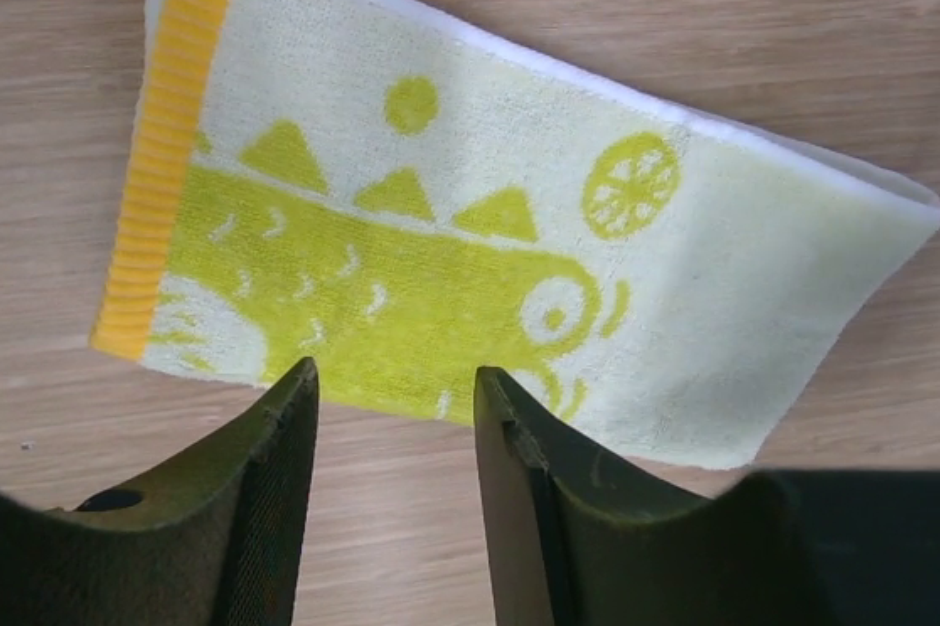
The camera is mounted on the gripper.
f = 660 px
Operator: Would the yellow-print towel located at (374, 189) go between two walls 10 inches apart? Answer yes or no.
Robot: Yes
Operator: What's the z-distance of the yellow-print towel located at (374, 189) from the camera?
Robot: Approximately 187 millimetres
